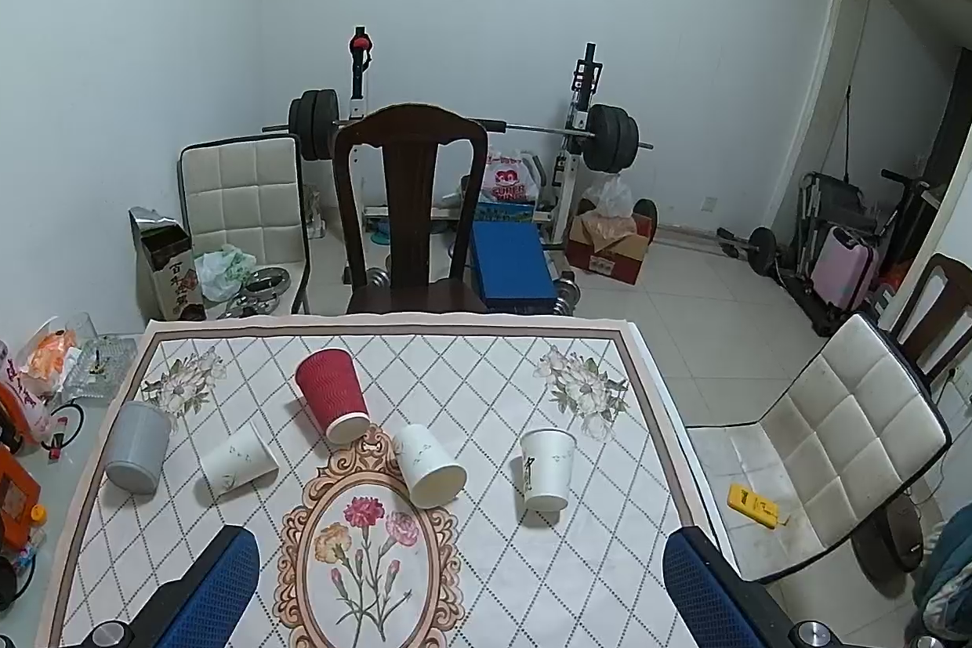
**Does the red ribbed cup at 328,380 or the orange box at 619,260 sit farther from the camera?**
the orange box

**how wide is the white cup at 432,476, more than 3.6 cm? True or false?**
true

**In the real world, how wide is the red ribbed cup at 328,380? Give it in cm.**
7.1 cm

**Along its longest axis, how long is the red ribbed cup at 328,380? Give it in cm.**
12.4 cm

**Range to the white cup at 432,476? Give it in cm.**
54.3 cm

